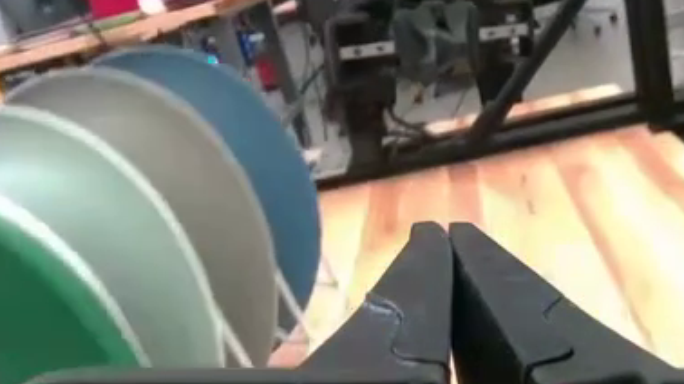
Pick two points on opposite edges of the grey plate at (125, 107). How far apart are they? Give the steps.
Physical size ≈ 18.9 cm
Edges: (69, 70), (274, 288)
Apparent size = √((274 − 69)² + (288 − 70)²) = 299 px
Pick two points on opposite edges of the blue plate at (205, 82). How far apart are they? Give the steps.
Physical size ≈ 19.4 cm
Edges: (148, 45), (319, 246)
Apparent size = √((319 − 148)² + (246 − 45)²) = 264 px
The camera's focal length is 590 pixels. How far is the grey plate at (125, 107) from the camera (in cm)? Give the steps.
Depth = focal length × physical size ÷ apparent size = 590 × 18.9 ÷ 299 = 37.3 cm
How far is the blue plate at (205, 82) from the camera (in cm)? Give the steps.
Depth = focal length × physical size ÷ apparent size = 590 × 19.4 ÷ 264 = 43.4 cm
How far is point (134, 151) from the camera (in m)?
0.323
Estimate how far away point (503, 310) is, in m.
0.075
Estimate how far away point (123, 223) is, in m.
0.274
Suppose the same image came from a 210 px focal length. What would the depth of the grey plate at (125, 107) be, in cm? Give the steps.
Depth = focal length × physical size ÷ apparent size = 210 × 18.9 ÷ 299 = 13.3 cm
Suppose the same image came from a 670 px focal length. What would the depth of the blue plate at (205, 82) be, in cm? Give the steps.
Depth = focal length × physical size ÷ apparent size = 670 × 19.4 ÷ 264 = 49.2 cm
